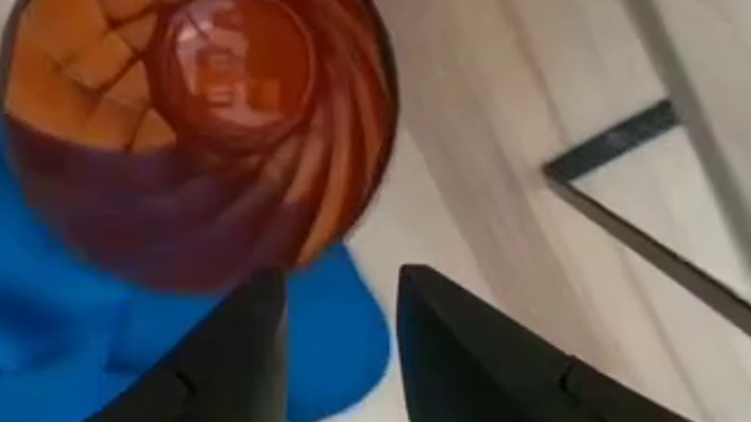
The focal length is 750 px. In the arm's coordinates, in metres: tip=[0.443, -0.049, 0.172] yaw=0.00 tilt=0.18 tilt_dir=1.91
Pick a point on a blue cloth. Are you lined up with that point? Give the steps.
Blue cloth: pixel (5, 337)
Spot straight below the gripper: (344, 200)
Offset right in the image ≈ -0.116 m
Offset up in the image ≈ -0.071 m
Image right, in the arm's axes = (cos(yaw), sin(yaw)) = (cos(0.00), sin(0.00)) = (1.000, 0.000)
Image up, in the arm's axes = (-sin(yaw), cos(yaw)) = (0.000, 1.000)
Move = offset right * image right + offset up * image up = -0.116 * (1.000, 0.000) + (-0.071) * (0.000, 1.000) = (-0.116, -0.071) m
Target = tip + move = (0.443, -0.049) + (-0.116, -0.071) = (0.327, -0.120) m
Length of the move = sqrt((-0.116)^2 + (-0.071)^2) = 0.136 m
Lined up (within 0.02 m)? 0.136 >= 0.02, so no
